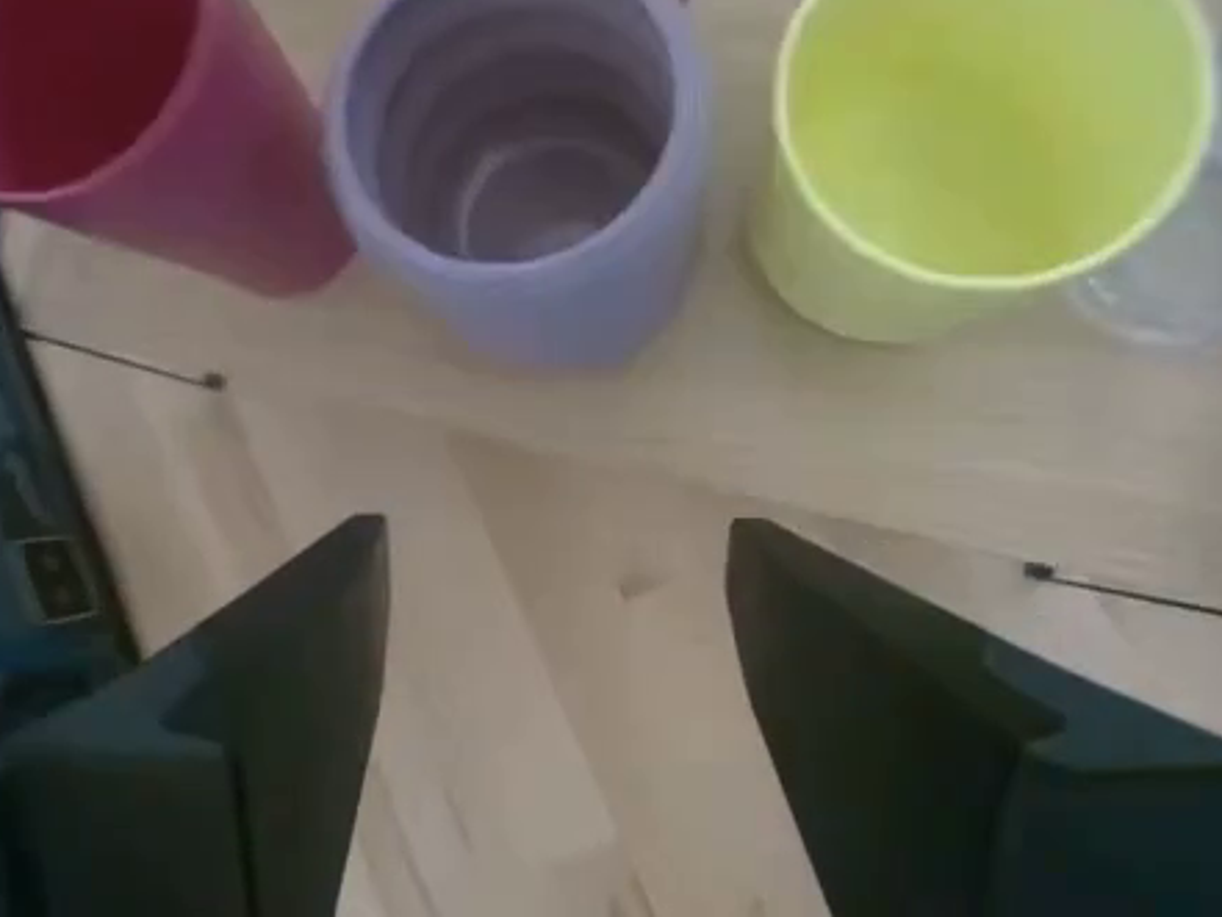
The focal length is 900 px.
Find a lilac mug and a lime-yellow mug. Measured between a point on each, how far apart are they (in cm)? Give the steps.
Lilac mug: pixel (519, 117), depth ≈ 25.5 cm
Lime-yellow mug: pixel (998, 70), depth ≈ 21.8 cm
Offset across the image ≈ 11.6 cm
Depth offset = 25.5 - 21.8 = 3.7 cm
Distance = √(offset across the image² + depth offset²) = √(11.6² + 3.7²) = 12.2 cm
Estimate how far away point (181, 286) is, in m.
0.315
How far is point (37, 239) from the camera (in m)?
0.324
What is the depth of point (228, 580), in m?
0.459
